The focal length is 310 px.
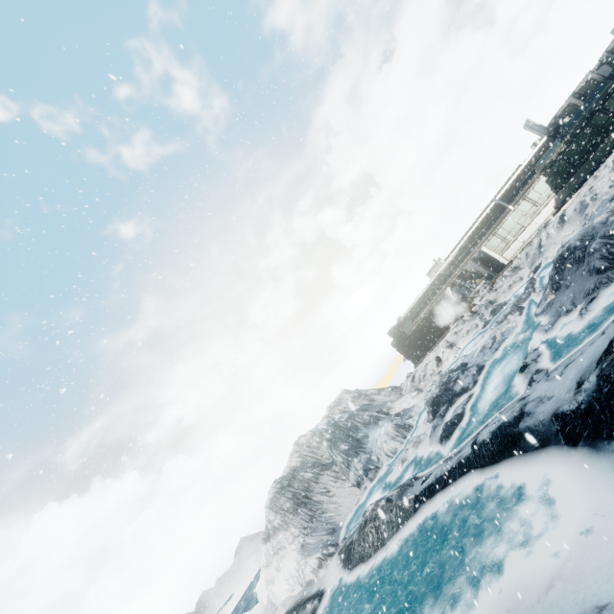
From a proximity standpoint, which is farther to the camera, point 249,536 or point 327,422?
point 249,536

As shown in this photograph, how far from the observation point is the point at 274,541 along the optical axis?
69.4 feet

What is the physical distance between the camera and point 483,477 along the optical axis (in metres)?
10.3

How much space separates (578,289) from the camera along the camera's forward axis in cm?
1334

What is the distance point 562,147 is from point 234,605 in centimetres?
5559

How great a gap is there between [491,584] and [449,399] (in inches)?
464

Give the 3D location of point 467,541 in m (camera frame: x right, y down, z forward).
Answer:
(4.79, 6.99, 9.15)

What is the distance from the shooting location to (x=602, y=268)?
39.9ft

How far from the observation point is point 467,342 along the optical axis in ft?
85.3

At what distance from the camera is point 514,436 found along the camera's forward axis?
983 centimetres

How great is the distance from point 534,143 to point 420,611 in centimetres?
4447

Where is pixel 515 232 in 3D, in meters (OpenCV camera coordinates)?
(18.67, -6.65, 27.47)

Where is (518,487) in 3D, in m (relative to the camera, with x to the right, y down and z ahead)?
(6.01, 5.14, 8.72)

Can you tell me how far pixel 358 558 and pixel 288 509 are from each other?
10126mm

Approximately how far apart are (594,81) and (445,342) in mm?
23722

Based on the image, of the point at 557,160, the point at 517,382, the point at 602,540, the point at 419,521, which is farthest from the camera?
the point at 557,160

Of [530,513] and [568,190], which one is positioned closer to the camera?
[530,513]

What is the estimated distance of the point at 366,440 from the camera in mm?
25500

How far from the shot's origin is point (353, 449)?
24953mm

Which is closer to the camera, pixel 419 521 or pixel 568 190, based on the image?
pixel 419 521

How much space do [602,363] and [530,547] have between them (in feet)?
16.1

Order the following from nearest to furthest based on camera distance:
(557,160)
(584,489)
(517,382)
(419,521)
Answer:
(584,489) → (419,521) → (517,382) → (557,160)

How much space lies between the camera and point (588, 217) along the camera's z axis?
20328mm
